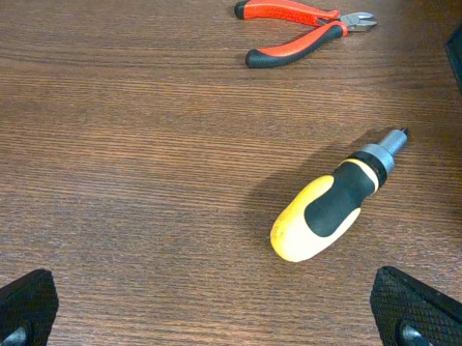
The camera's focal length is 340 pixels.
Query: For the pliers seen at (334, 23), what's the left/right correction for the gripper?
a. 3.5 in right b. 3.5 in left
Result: a
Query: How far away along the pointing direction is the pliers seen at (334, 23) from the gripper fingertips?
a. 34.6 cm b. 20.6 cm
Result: b
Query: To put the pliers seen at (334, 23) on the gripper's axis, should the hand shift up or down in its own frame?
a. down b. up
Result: b
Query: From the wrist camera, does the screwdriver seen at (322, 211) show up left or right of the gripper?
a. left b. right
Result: b
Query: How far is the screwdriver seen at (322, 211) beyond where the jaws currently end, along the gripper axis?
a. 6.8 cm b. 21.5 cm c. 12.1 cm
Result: a
